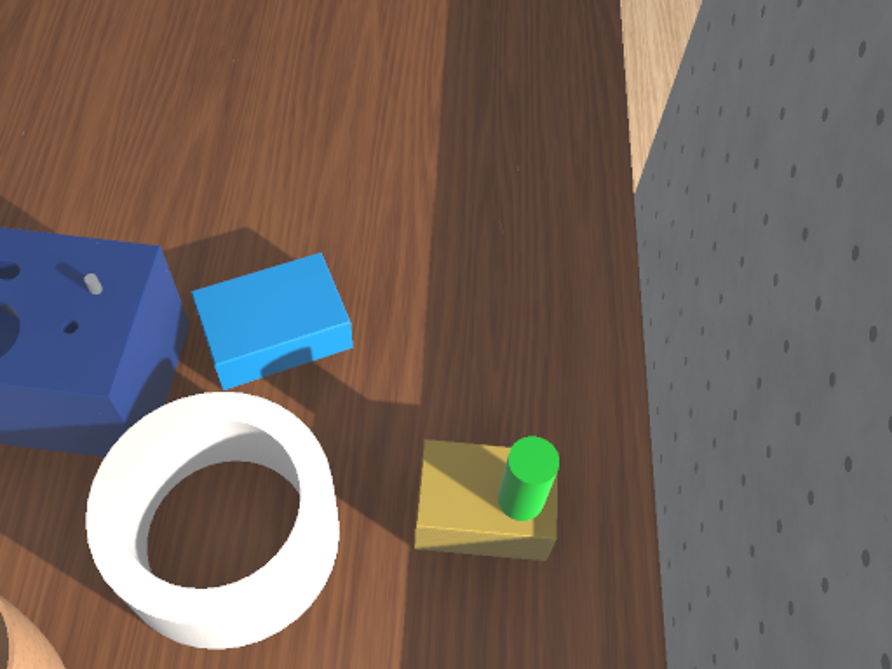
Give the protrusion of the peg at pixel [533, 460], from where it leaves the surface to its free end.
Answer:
0.045 metres
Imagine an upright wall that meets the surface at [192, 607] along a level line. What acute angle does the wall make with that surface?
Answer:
90 degrees
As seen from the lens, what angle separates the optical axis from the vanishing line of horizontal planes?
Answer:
59 degrees
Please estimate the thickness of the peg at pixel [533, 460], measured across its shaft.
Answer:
0.021 metres
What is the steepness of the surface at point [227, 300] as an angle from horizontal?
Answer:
0 degrees
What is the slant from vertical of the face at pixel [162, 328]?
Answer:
0 degrees
